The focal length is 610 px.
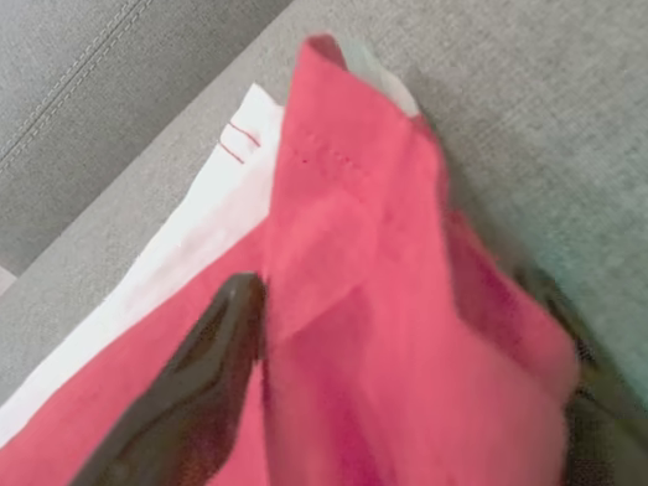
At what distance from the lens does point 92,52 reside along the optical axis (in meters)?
0.360

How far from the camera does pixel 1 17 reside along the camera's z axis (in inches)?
15.36

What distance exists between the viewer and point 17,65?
1.242 ft

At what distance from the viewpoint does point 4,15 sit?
390mm

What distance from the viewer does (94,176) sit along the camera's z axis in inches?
15.87

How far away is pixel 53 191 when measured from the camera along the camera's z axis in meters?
0.407

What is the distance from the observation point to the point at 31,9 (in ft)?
1.230
